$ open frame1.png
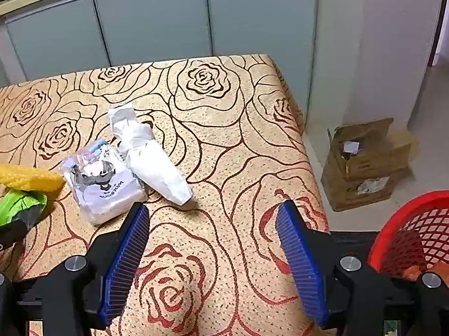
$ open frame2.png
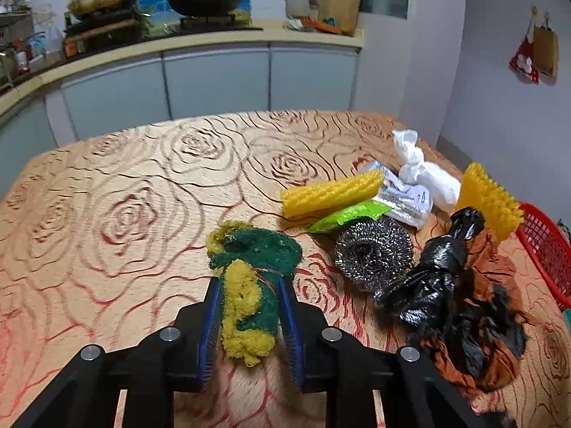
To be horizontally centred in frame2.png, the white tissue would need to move left.
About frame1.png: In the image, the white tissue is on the left.
